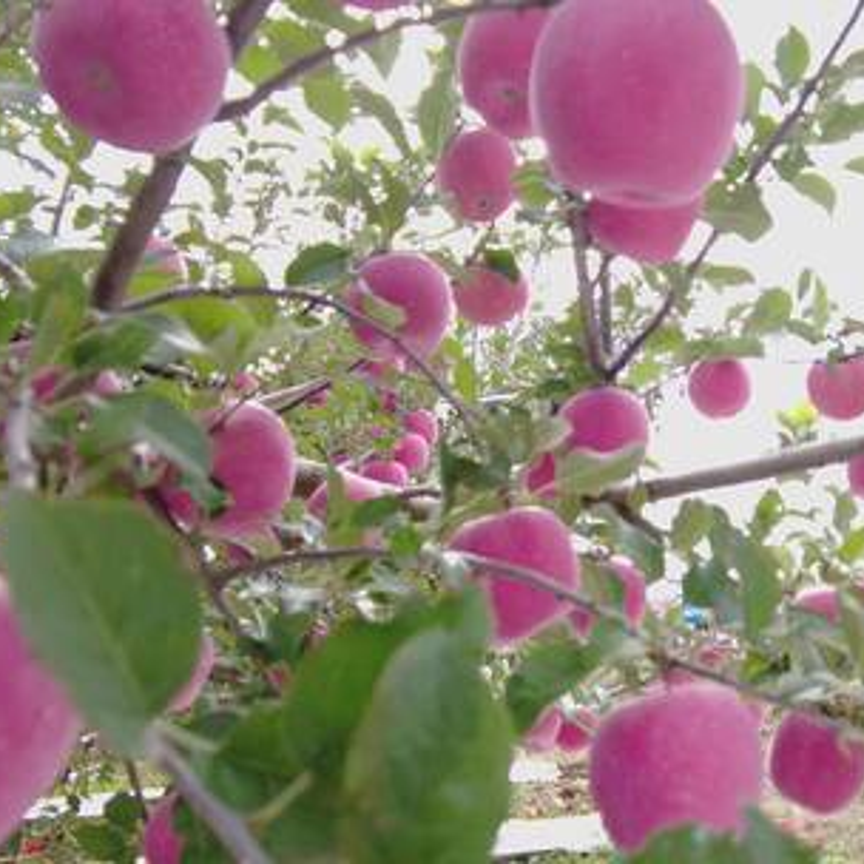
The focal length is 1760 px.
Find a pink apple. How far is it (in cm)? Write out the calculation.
Pixel: (675, 763)
Edges: (595, 800), (760, 726)
Size in pixels = √((760 - 595)² + (800 - 726)²) = 181 px
Real size ≈ 8.6 cm
Distance from the camera = focal length · real size / size in pixels = 1760 · 8.6 / 181 = 83.6 cm
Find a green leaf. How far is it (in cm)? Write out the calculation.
Pixel: (103, 606)
Edges: (35, 495), (154, 717)
Size in pixels = √((154 - 35)² + (717 - 495)²) = 252 px
Real size ≈ 7.1 cm
Distance from the camera = focal length · real size / size in pixels = 1760 · 7.1 / 252 = 49.6 cm
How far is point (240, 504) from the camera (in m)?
0.933
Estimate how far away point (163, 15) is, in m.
0.828
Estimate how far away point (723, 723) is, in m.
0.847
